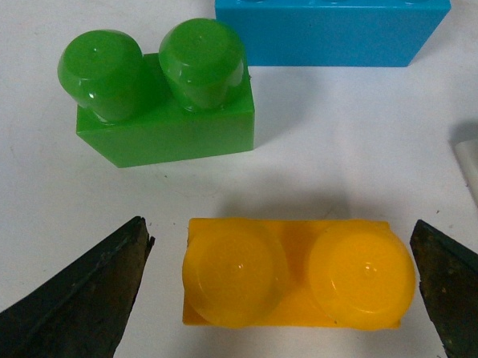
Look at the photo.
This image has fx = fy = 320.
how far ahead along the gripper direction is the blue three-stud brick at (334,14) It's 6.7 centimetres.
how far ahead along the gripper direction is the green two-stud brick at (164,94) It's 3.0 centimetres.
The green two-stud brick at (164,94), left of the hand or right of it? Left!
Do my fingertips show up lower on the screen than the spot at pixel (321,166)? Yep.
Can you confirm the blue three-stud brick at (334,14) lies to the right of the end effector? yep
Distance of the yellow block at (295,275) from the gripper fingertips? About 1.6 centimetres straight-line.
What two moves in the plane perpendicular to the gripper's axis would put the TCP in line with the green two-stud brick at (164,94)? The sideways and vertical offset from the gripper's axis to the green two-stud brick at (164,94) is 3.9 centimetres to the left and 3.4 centimetres up.
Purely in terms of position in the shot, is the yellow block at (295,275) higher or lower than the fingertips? In the shot, the yellow block at (295,275) appears lower than the fingertips.
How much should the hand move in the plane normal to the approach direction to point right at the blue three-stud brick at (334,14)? Shift 2.6 centimetres to the right and 5.7 centimetres up.
